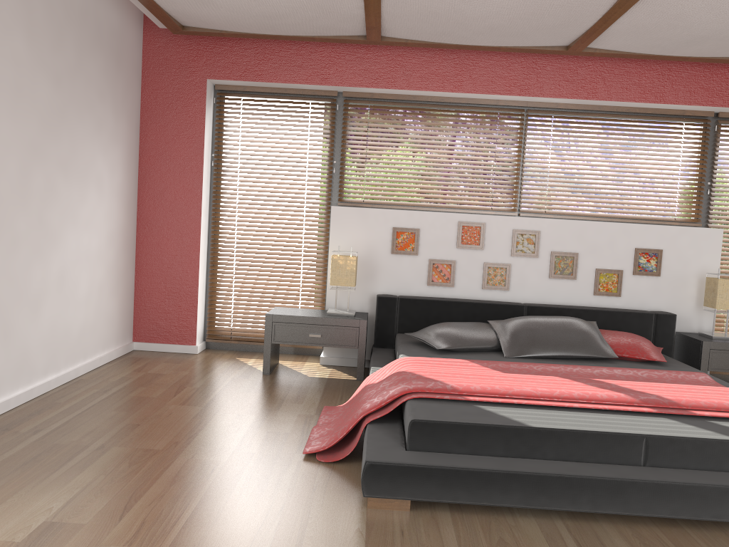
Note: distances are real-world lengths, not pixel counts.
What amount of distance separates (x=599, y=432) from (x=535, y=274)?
2.36 meters

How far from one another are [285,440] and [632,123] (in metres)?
3.69

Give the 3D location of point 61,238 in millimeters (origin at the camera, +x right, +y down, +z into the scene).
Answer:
(-1789, -204, 3729)

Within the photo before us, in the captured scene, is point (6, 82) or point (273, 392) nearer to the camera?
point (6, 82)

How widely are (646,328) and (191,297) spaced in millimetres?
3386

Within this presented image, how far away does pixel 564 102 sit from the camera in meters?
4.83

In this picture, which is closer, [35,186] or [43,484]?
[43,484]

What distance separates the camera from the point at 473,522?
90.7 inches

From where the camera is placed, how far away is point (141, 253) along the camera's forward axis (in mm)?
4874

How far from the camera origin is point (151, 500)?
2327 millimetres

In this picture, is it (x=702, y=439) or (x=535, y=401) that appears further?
(x=535, y=401)

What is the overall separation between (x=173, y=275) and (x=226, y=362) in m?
0.81

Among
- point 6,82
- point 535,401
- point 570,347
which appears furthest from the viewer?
point 570,347

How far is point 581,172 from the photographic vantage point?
4929 mm

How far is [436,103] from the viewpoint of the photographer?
495 centimetres

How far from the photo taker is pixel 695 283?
15.4ft

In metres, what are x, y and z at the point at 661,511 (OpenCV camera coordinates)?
(1.09, 0.87, 2.31)

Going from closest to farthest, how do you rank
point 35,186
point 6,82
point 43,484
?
1. point 43,484
2. point 6,82
3. point 35,186

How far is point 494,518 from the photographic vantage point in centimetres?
234

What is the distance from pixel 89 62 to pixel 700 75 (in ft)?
14.0

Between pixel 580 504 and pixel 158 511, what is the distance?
5.01 feet

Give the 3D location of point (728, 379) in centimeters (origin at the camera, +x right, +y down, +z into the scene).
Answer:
(290, 84, 503)

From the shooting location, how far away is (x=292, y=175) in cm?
498
